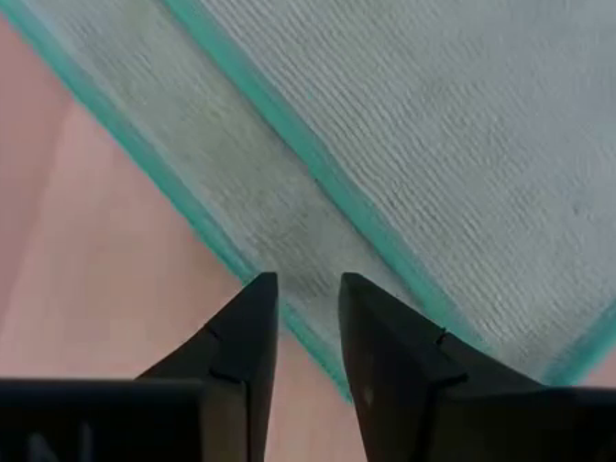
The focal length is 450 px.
Input: tcp to the towel at 402,131 along the approach axis, how far
Report lengths in inches. Round it.
Output: Roughly 1 inch.
Input: left or right of the jaws: the towel at 402,131
Output: Right.
